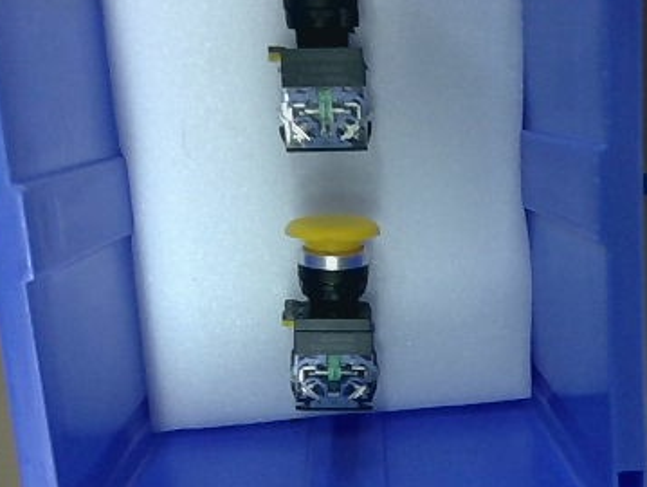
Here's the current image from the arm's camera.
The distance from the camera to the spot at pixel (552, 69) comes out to 30.0 cm.
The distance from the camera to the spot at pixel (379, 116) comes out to 35.2 cm.
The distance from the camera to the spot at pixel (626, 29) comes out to 24.0 cm.
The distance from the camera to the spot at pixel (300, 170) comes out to 35.7 cm.
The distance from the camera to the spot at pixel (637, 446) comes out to 26.0 cm.
